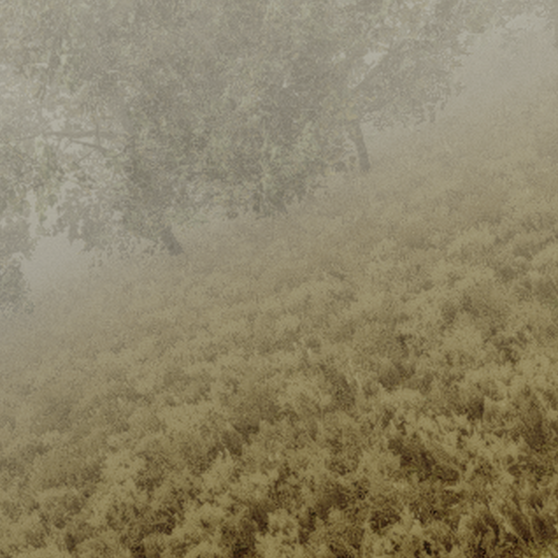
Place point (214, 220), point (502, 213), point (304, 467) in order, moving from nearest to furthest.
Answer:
point (304, 467), point (502, 213), point (214, 220)

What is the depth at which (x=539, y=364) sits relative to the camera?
5585 mm

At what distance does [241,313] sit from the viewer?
10163 millimetres

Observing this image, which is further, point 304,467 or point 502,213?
point 502,213

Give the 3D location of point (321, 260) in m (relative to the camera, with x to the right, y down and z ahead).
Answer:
(0.80, -0.32, 11.69)

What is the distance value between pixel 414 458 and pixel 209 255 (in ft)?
39.9

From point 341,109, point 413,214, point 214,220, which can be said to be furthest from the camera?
point 214,220

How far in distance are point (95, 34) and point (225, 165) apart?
520cm

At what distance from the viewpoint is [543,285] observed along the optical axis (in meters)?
7.68

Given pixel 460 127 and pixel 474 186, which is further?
pixel 460 127

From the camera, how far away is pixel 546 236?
857cm

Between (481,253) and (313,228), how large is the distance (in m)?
6.55

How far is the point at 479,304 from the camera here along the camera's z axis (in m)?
7.19

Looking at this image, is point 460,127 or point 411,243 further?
point 460,127

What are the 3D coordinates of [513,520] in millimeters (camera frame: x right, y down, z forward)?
(1679, 1778, 4222)

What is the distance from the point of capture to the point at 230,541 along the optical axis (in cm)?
508

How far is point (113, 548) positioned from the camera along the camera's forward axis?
5384mm

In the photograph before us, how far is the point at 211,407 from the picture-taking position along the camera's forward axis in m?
7.10

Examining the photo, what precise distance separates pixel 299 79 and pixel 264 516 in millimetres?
13556

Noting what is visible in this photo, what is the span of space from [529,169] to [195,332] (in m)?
7.29

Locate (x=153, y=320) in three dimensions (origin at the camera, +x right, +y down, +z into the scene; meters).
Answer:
(-2.78, 0.93, 12.00)

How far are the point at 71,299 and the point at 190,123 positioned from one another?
10.5m

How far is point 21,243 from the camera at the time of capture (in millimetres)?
22701
